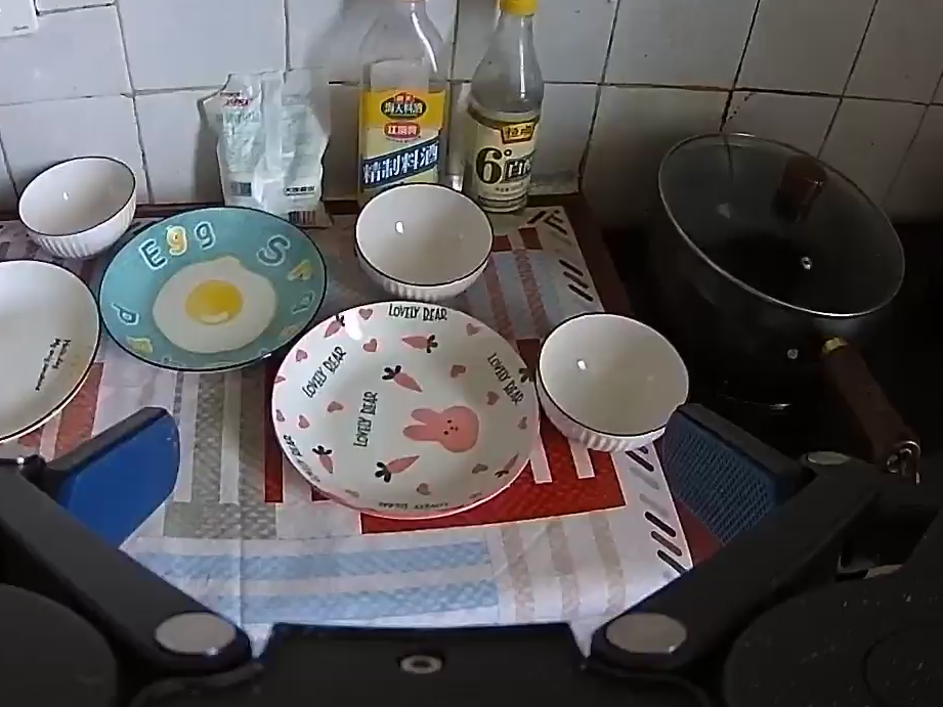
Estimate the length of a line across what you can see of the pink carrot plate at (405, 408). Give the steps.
Real size ≈ 19.8 cm
Edge pixels: (272, 410), (537, 410)
Size in the image = 537 - 272 = 265 px
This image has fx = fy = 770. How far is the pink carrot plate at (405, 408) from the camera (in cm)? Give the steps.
Distance = focal length * real size / size in the image = 770 * 19.8 / 265 = 57.5 cm
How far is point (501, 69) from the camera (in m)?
0.656
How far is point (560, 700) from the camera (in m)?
0.051
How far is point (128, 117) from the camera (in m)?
0.692
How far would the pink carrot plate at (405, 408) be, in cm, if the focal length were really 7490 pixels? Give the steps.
Distance = focal length * real size / size in the image = 7490 * 19.8 / 265 = 559.6 cm
